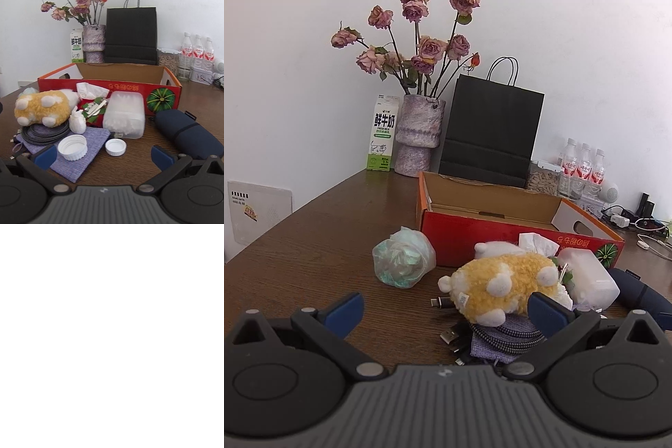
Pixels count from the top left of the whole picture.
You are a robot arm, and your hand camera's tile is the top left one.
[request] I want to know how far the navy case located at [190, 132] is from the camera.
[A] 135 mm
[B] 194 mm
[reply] B
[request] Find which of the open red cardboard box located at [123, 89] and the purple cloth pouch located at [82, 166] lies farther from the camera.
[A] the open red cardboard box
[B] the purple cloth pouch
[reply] A
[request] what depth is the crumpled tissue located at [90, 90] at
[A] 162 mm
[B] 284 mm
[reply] B
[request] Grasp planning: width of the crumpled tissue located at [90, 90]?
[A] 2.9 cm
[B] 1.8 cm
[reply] A
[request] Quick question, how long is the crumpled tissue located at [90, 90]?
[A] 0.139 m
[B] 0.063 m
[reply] B
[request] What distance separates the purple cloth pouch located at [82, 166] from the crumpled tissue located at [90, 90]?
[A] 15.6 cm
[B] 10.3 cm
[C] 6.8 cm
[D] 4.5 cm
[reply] A
